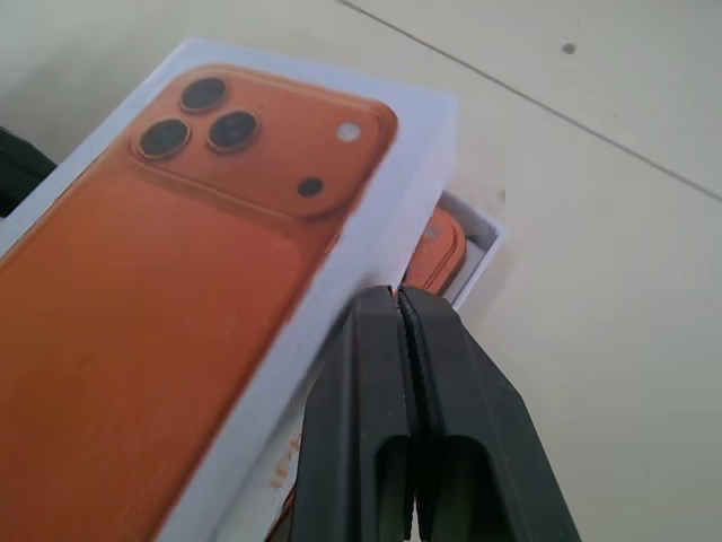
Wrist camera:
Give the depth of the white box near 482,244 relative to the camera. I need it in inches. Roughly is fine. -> 7 inches
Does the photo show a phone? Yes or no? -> yes
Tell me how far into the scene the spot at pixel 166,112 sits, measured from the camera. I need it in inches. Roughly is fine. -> 5 inches
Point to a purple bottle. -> I can't tell, because I don't see any purple bottle.
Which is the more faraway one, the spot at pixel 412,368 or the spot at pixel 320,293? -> the spot at pixel 320,293
